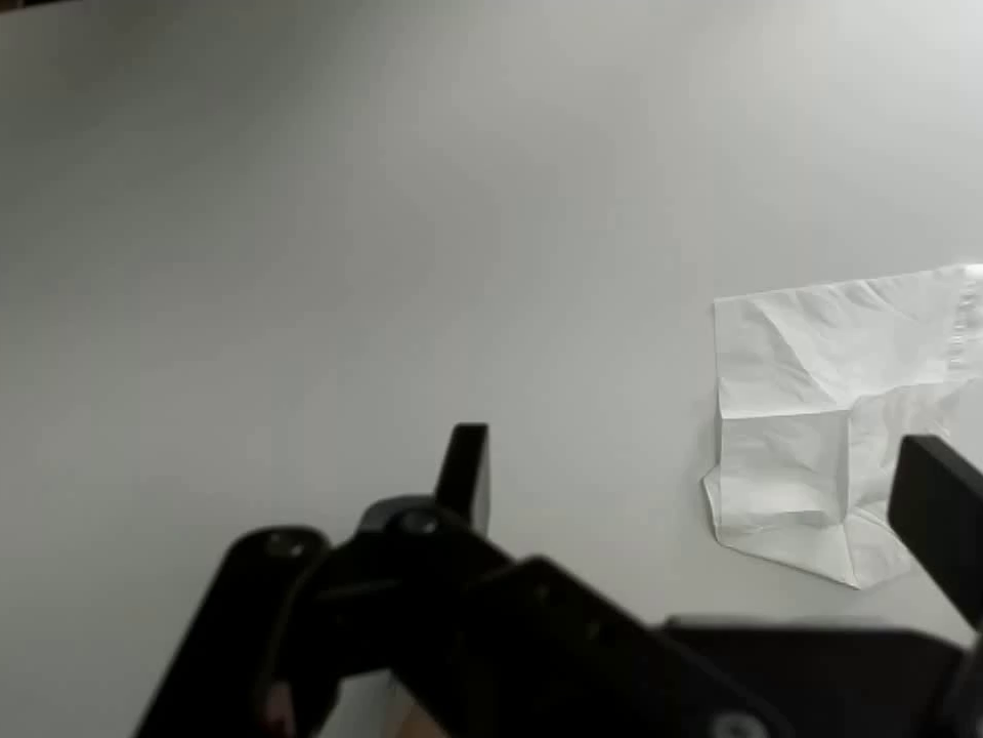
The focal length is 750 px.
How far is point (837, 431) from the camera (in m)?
0.603
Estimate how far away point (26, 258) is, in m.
0.525
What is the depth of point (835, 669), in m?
0.089
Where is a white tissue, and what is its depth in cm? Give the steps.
Pixel: (852, 357)
Opposite edges: (720, 413), (946, 427)
Apparent size = √((946 - 720)² + (427 - 413)²) = 226 px
True size ≈ 19.1 cm
Distance = focal length × true size / apparent size = 750 × 19.1 / 226 = 63.4 cm
